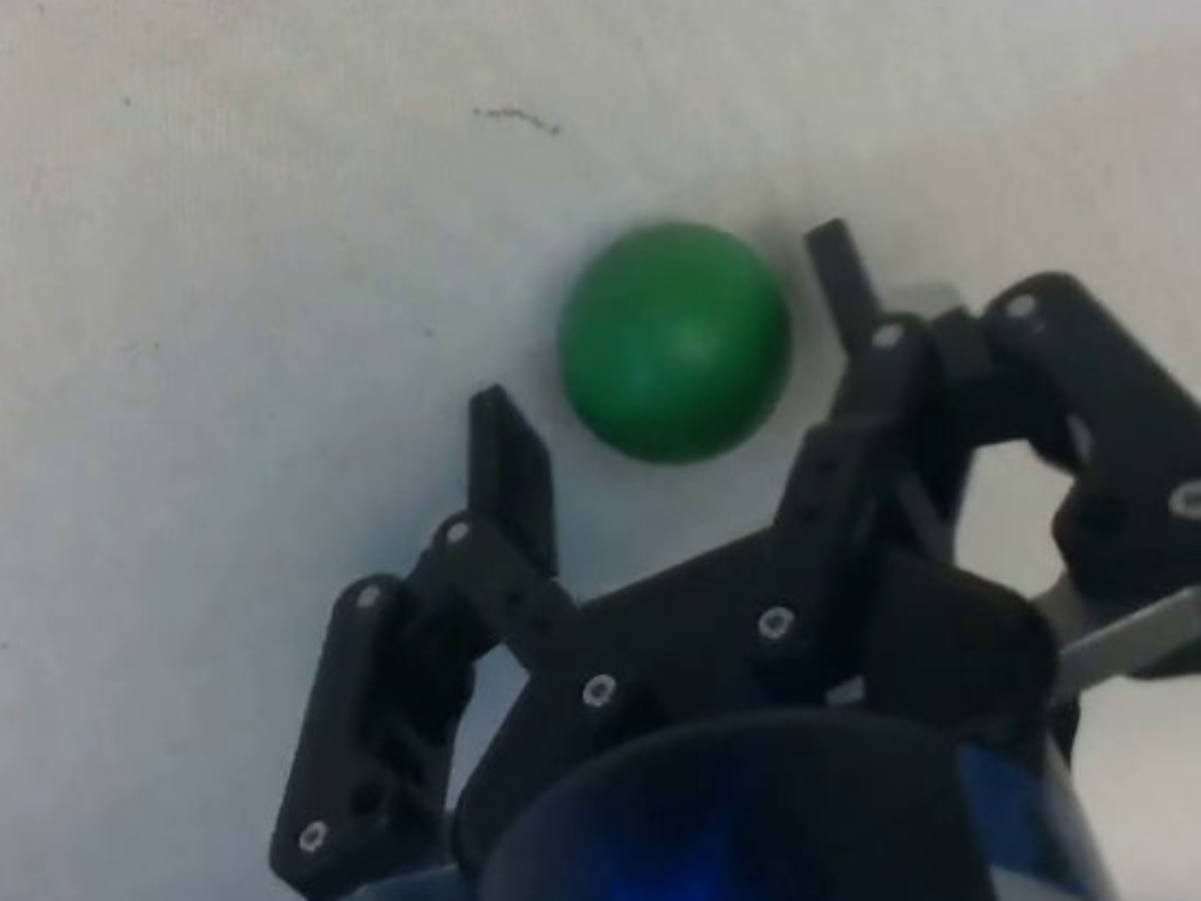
[request] will need to grip the ball, how wide is it
[reply] 4.3 cm
